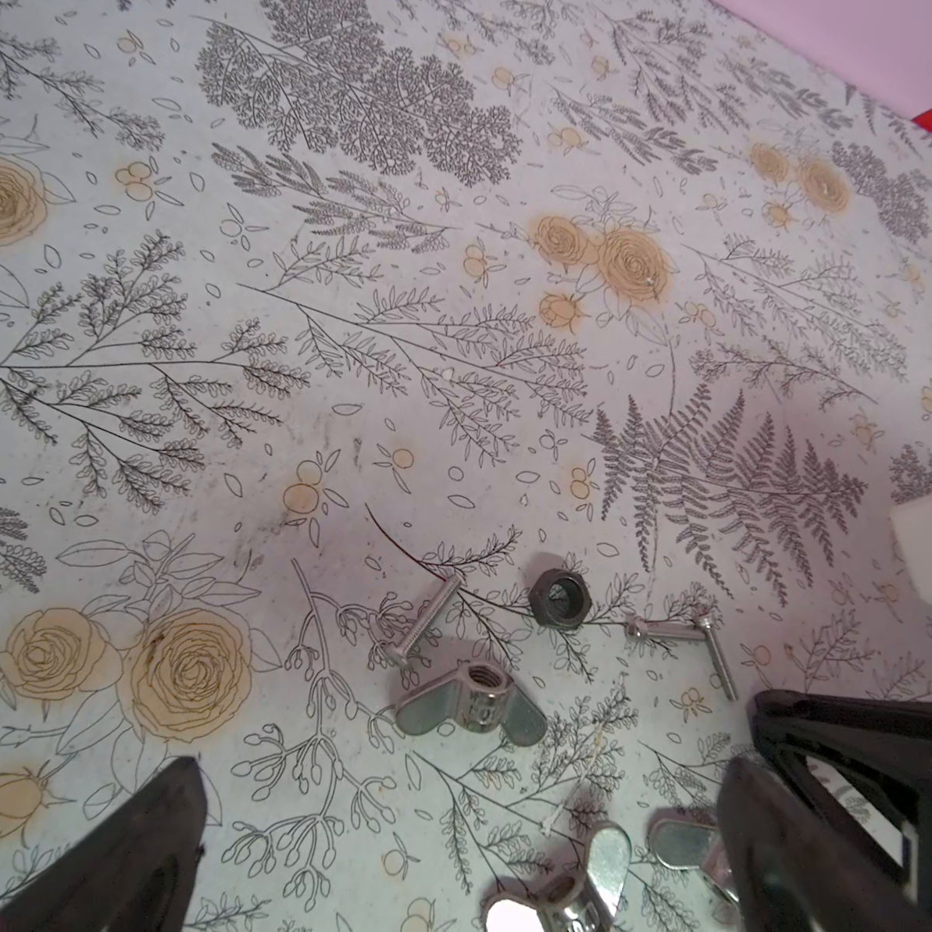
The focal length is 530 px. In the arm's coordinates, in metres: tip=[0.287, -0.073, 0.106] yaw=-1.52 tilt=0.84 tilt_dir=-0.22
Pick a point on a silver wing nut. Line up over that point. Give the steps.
Silver wing nut: pixel (471, 700)
Spot straight below the gripper: (392, 727)
Offset right in the picture ≈ 0.024 m
Offset up in the picture ≈ 0.009 m
Picture right, in the arm's axes = (cos(yaw), sin(yaw)) = (cos(-1.52), sin(-1.52)) = (0.051, -0.999)
Picture up, in the arm's axes = (-sin(yaw), cos(yaw)) = (0.999, 0.051)
Move = offset right * picture right + offset up * picture up = 0.024 * (0.051, -0.999) + 0.009 * (0.999, 0.051) = (0.010, -0.024) m
Target = tip + move = (0.287, -0.073) + (0.010, -0.024) = (0.297, -0.097) m
Distance to move = sqrt(0.010^2 + (-0.024)^2) = 0.026 m
Lined up before the move (within 0.02 m)? 0.026 >= 0.02, so no
